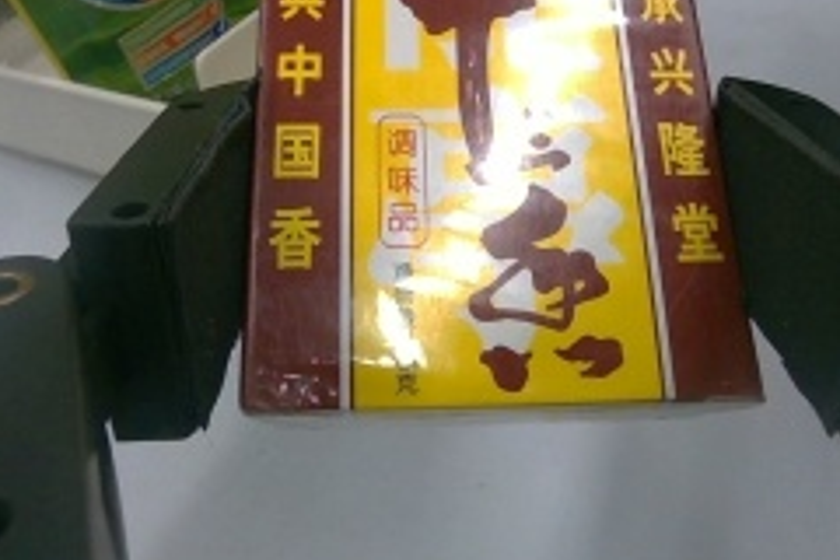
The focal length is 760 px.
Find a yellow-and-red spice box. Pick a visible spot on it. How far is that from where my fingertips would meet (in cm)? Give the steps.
Where the fingertips would meet: at (470, 146), depth ≈ 10.8 cm
Yellow-and-red spice box: at (495, 250), depth ≈ 8.5 cm
Ahead = object depth − fingertip depth = 8.5 − 10.8 = -2.3 cm
Right of the fingertips ≈ 0.2 cm
Down from the fingertips ≈ 1.3 cm
Total distance = √(ahead² + right² + down²) = √((-2.3)² + 0.2² + 1.3²) = 2.6 cm
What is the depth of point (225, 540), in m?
0.171
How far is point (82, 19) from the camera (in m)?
0.225
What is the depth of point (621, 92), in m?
0.092
